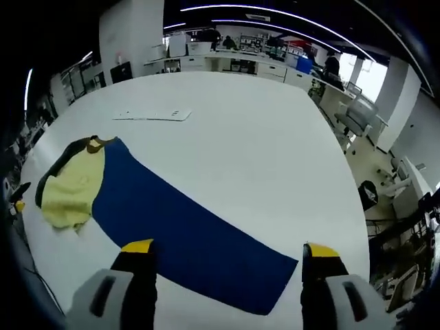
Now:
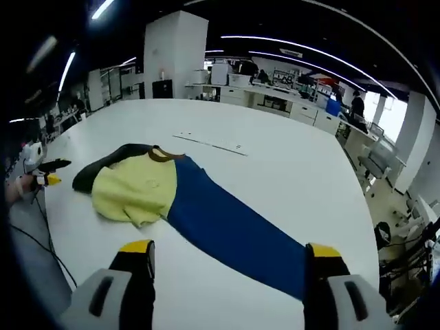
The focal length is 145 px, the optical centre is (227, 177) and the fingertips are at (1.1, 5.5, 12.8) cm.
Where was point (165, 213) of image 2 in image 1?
[90, 211]
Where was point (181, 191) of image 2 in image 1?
[106, 182]
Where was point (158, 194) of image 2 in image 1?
[86, 190]
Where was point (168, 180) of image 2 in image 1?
[97, 172]
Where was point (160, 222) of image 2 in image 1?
[90, 221]
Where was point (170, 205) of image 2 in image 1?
[93, 201]
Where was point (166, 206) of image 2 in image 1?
[89, 203]
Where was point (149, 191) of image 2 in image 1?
[80, 189]
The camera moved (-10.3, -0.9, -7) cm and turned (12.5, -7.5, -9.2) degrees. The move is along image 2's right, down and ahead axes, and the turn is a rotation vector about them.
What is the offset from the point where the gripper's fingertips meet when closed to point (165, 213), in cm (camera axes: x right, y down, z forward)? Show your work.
In image 1: (90, 211)
Lens distortion: too large to triangulate
Depth by eye: about 24.3 cm
Right of the camera: about -11.4 cm
Down from the camera: about 6.7 cm
From the fingertips = (right, down, depth) - fingertips = (-11.4, 6.7, 24.3) - (1.1, 5.5, 12.8) = (-12.5, 1.2, 11.5) cm
Would closing now pinch that exact spot? no
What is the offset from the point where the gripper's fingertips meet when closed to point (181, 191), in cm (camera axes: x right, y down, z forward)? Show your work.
In image 1: (106, 182)
Lens distortion: too large to triangulate
Depth by eye: about 29.4 cm
Right of the camera: about -9.8 cm
Down from the camera: about 3.0 cm
From the fingertips = (right, down, depth) - fingertips = (-9.8, 3.0, 29.4) - (1.1, 5.5, 12.8) = (-10.9, -2.5, 16.6) cm
Would closing now pinch that exact spot? no
